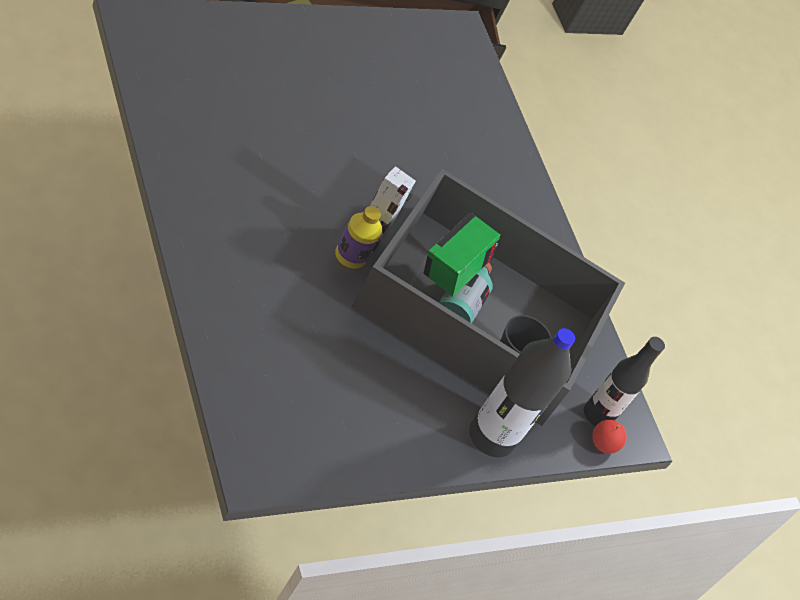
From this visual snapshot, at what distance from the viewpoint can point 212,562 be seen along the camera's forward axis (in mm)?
3088

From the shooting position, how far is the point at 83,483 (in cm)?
309.5

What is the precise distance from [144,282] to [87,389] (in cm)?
33.0

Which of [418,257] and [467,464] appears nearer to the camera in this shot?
[467,464]

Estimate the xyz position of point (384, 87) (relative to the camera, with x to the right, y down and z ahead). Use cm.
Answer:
(-3.1, -43.1, 303.1)

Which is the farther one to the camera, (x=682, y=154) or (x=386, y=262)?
(x=682, y=154)

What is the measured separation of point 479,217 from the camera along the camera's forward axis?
280.2 centimetres

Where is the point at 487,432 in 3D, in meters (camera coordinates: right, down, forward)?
(0.149, 0.225, 2.541)

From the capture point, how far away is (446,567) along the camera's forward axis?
7.122 feet

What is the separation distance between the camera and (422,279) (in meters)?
2.759

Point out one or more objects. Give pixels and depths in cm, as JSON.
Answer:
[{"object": "box", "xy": [391, 199], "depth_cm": 264.8}]

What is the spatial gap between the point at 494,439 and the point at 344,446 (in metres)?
0.259

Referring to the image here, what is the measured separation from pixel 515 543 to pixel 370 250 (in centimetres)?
70.7

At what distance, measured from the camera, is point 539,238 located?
277.1 cm

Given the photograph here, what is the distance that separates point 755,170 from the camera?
4.434m

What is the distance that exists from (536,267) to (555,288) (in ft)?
0.184

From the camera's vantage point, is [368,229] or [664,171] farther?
[664,171]

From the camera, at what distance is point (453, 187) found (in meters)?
2.782
